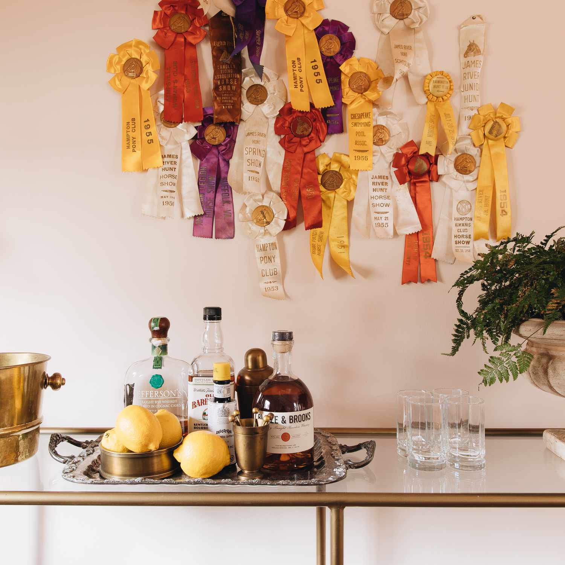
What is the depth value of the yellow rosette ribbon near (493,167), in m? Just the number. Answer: 1.40
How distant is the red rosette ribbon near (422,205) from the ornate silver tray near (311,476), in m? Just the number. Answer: 0.56
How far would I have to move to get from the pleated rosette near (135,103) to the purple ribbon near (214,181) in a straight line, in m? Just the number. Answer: 0.21
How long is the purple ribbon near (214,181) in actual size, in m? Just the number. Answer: 0.25
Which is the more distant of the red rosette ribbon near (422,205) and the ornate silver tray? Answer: red rosette ribbon
